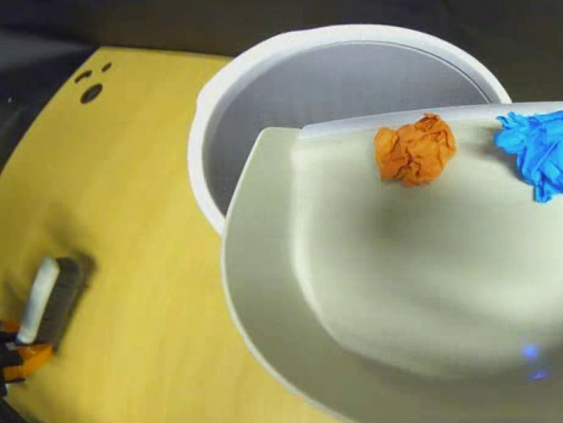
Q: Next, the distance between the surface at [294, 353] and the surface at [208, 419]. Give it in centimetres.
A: ~34.5cm
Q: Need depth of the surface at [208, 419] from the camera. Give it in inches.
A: Looks like 15.8in.
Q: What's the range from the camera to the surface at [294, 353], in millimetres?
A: About 144mm.
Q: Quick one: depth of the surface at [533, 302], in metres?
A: It's roughly 0.128m from the lens.
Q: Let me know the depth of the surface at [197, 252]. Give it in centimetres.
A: It's 48.4cm away.
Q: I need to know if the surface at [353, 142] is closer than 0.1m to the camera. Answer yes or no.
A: no
